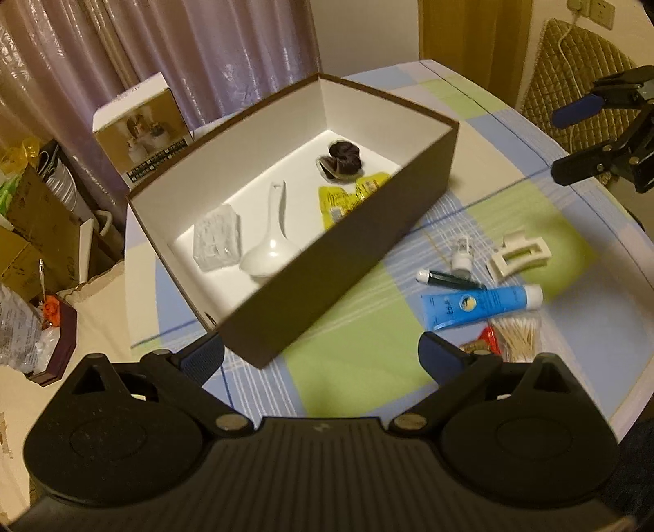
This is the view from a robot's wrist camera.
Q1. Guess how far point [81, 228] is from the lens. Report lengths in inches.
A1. 40 inches

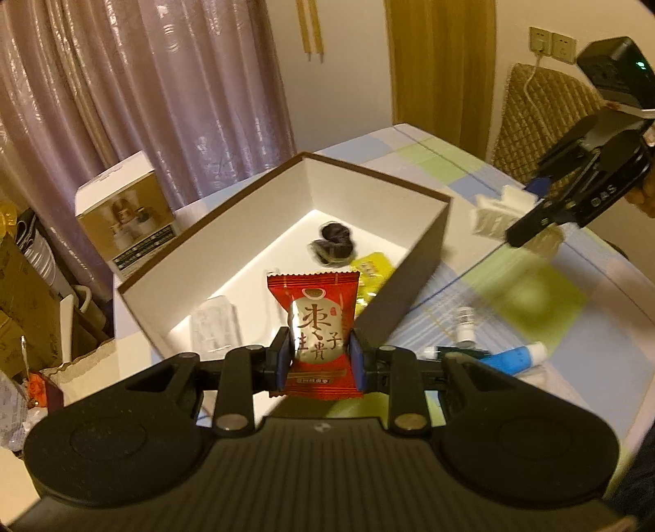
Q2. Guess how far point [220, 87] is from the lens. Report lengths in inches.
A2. 47 inches

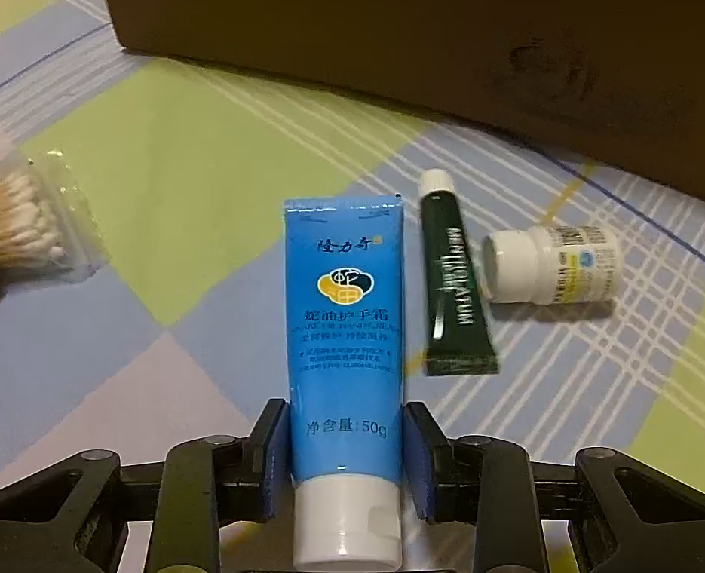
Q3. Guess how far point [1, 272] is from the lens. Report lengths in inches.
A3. 8 inches

